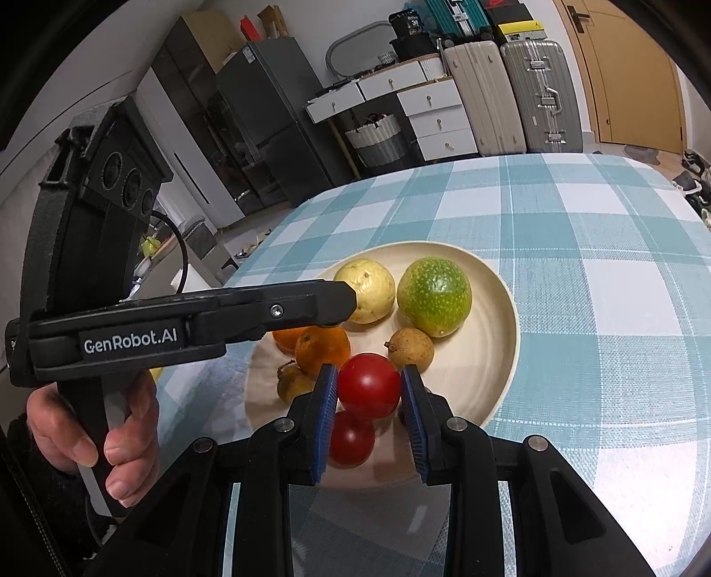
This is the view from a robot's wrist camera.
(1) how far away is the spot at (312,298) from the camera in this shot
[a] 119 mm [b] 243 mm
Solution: [a]
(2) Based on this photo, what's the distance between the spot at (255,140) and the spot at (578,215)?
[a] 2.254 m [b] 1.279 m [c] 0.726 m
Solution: [a]
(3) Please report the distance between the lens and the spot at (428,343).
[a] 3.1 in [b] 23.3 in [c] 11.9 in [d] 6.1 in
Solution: [d]
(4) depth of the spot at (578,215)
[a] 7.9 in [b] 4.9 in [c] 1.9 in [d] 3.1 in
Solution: [a]
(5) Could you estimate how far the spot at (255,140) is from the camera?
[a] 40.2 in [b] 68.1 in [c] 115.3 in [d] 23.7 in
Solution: [b]
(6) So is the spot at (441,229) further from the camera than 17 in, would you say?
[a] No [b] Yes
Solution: [a]
